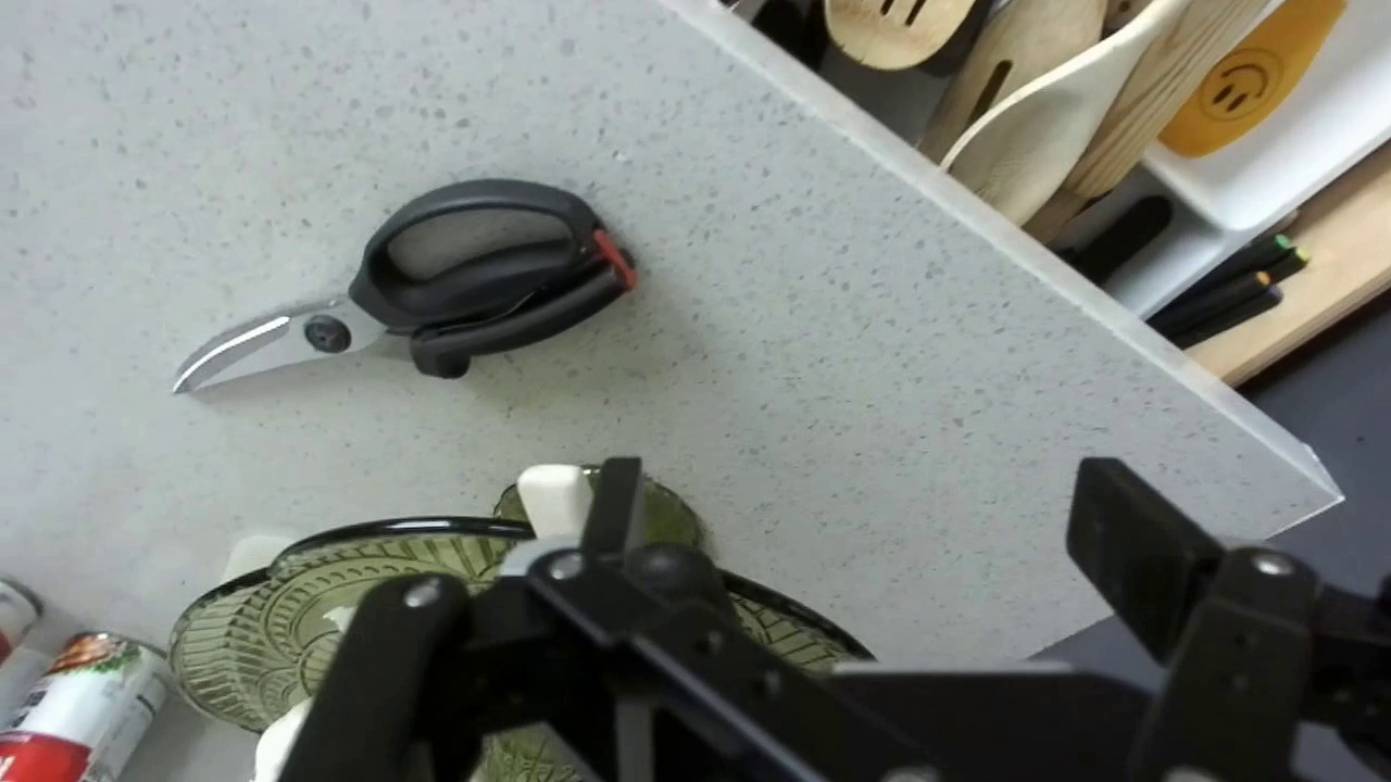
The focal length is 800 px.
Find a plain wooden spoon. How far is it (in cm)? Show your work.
Position in the image: (891, 34)
Endpoints: (830, 35), (951, 35)
Apparent span = 951 − 830 = 121 px
True span ≈ 5.1 cm
Depth = focal length × true span ÷ apparent span = 800 × 5.1 ÷ 121 = 33.7 cm
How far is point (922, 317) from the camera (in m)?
0.330
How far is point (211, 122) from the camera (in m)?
0.293
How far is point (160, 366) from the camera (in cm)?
37.7
